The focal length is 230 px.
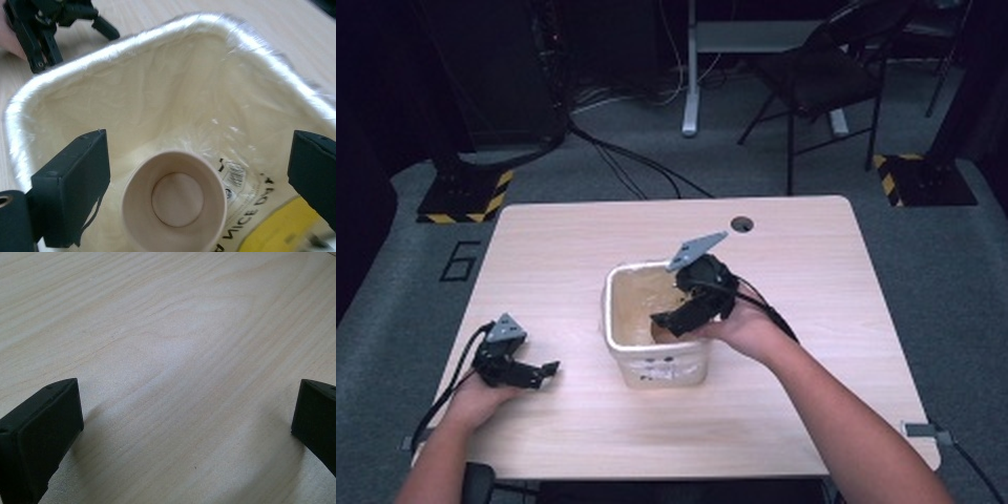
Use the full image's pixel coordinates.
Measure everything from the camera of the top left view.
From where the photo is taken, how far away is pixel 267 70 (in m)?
0.14

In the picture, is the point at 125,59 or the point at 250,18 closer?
the point at 125,59

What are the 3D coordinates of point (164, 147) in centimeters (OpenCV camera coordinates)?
(-0.4, 2.5, 26.5)

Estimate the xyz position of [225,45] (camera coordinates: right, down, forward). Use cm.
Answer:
(4.2, -5.8, 16.3)

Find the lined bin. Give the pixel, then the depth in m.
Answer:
(23, 105), 0.127 m

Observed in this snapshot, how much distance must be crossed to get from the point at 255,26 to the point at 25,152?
39.0cm

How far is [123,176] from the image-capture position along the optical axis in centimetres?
25.2

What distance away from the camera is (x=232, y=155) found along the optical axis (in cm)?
22.7

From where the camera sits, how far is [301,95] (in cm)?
13.2

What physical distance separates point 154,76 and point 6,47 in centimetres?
22.4

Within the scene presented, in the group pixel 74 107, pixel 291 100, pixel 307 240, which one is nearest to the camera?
pixel 307 240

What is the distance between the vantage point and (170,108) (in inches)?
9.27

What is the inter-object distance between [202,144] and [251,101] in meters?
0.09

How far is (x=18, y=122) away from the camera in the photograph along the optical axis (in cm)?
12.1

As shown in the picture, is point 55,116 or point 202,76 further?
point 202,76

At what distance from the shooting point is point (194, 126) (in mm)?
253

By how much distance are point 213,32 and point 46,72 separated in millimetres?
114

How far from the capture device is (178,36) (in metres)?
0.16
